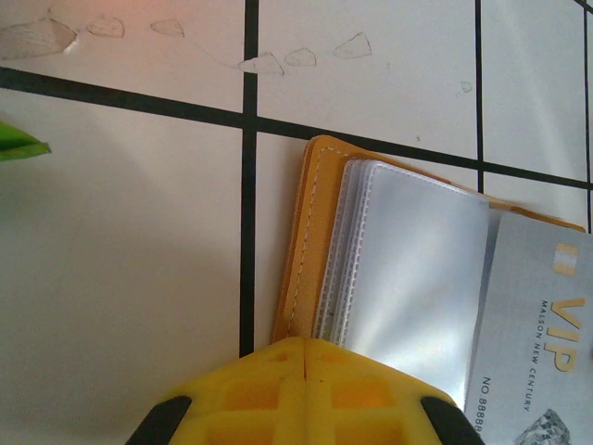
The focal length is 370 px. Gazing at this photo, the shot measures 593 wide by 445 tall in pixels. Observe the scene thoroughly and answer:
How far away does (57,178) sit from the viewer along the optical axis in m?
0.072

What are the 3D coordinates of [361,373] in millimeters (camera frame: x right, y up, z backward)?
(13, -30, -73)

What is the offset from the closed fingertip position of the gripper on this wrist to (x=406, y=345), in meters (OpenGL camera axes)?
(0.029, 0.001, -0.007)

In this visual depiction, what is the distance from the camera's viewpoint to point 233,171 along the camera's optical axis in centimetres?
9.1

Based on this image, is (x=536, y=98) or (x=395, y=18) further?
(x=536, y=98)

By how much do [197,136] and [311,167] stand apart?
3.1 cm

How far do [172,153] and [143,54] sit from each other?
0.88 inches

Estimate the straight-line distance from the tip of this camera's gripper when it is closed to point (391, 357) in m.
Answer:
0.025

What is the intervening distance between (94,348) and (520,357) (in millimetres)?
133

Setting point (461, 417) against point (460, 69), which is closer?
point (461, 417)

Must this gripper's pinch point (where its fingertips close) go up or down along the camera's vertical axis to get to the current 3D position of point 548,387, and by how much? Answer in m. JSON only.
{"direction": "down", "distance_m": 0.024}

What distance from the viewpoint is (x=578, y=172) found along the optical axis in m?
0.190

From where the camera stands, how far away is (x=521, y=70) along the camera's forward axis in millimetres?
163

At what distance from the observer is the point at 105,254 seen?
0.248ft

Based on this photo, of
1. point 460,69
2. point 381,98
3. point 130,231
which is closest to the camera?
point 130,231

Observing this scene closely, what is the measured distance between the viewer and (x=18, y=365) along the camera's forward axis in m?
0.068

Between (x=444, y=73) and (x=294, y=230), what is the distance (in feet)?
0.290

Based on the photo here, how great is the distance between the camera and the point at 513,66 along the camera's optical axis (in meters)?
0.160

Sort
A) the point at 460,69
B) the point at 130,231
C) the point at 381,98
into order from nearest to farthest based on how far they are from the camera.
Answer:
the point at 130,231, the point at 381,98, the point at 460,69

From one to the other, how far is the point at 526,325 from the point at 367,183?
87 millimetres

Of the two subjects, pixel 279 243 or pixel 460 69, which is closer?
pixel 279 243

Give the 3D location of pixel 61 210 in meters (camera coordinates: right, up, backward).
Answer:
(-0.046, 0.003, -0.072)

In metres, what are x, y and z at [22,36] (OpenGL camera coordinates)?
(-0.052, 0.036, -0.069)

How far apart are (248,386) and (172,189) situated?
0.149ft

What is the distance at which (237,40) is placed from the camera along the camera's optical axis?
92mm

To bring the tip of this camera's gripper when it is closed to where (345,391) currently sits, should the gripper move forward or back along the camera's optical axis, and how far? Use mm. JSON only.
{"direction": "back", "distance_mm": 22}

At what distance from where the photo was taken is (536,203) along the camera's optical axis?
167 mm
